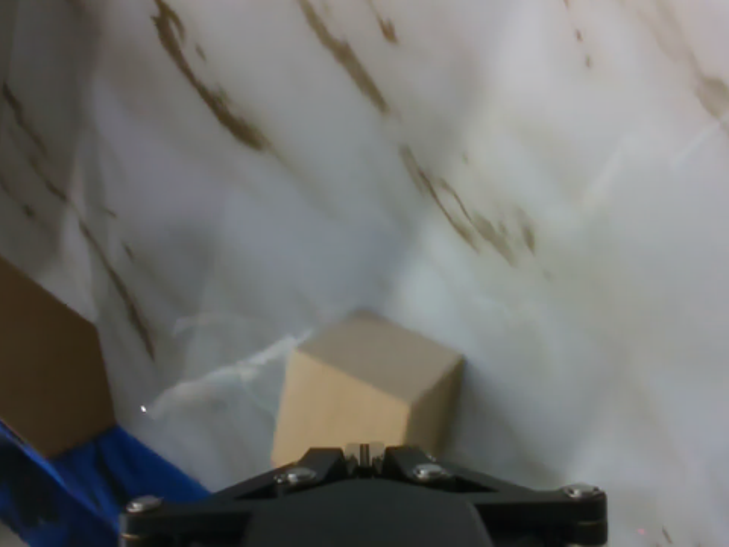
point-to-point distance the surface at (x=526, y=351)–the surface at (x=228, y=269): 17.2 centimetres.
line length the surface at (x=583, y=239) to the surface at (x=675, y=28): 8.2 centimetres.
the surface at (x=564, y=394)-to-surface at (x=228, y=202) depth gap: 7.5 centimetres.
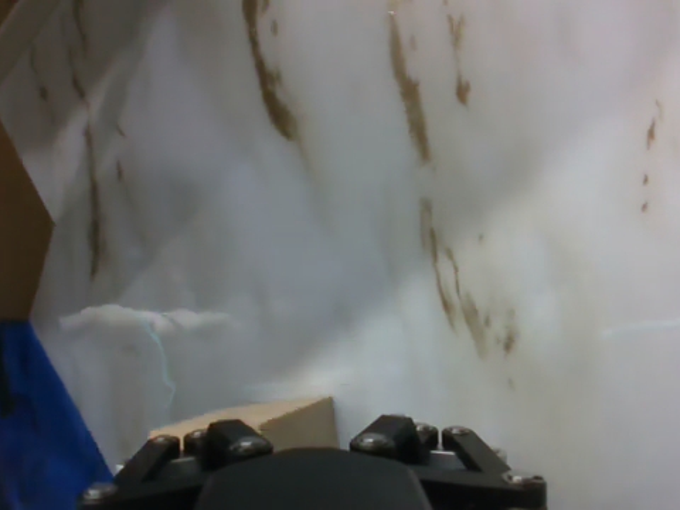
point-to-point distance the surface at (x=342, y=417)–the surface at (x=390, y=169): 11.7 centimetres.
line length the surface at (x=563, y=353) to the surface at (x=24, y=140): 35.5 centimetres.
